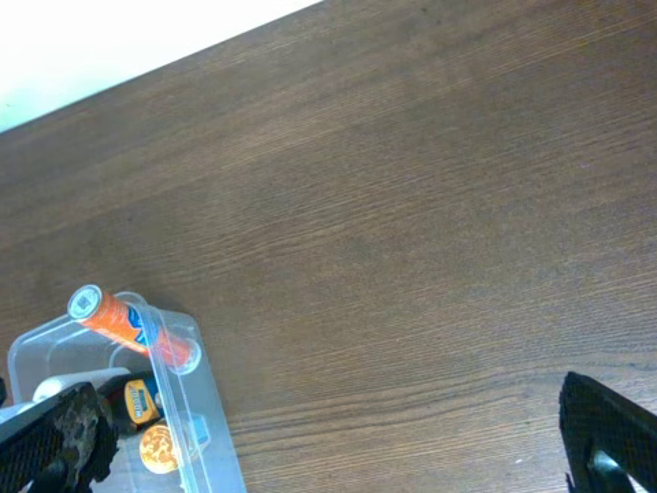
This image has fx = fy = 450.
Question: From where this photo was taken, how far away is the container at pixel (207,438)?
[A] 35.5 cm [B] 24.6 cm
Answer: [A] 35.5 cm

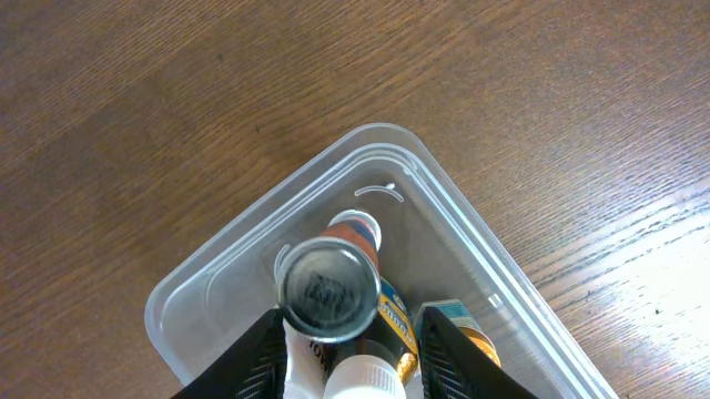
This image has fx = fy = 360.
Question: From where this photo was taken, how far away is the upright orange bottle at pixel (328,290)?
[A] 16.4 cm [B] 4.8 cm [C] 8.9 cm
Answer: [C] 8.9 cm

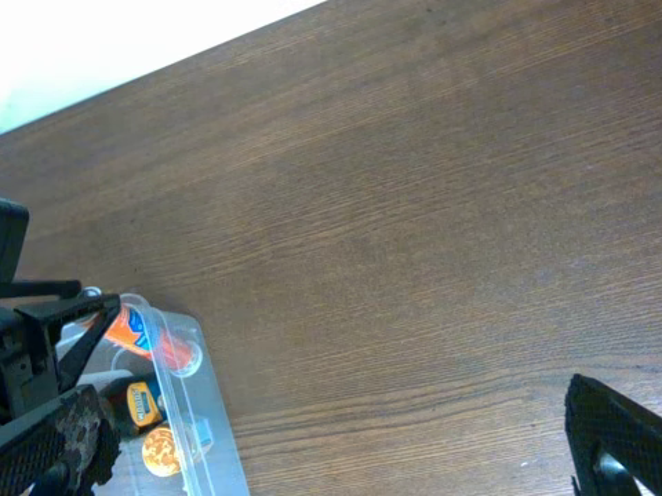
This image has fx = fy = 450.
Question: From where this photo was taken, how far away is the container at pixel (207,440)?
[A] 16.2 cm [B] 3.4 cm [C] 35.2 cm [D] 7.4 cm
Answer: [C] 35.2 cm

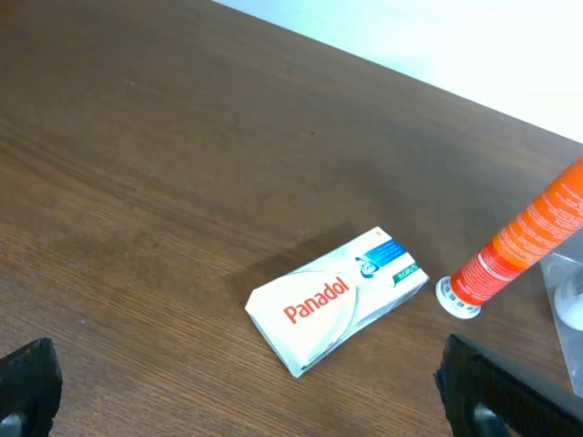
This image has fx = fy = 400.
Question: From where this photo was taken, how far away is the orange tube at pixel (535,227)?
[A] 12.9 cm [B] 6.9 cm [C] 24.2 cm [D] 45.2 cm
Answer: [C] 24.2 cm

